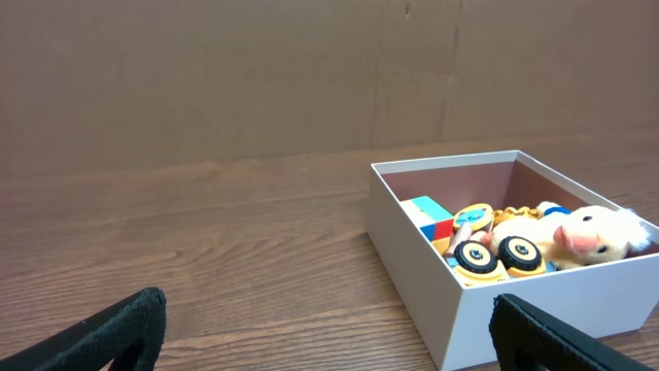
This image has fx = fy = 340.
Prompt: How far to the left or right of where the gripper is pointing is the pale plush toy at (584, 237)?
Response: Right by 8.1 inches

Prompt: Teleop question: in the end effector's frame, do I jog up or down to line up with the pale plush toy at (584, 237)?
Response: Down

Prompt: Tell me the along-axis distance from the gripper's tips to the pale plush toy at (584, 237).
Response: 6.0 inches

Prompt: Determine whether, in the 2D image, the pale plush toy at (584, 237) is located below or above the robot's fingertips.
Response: Above

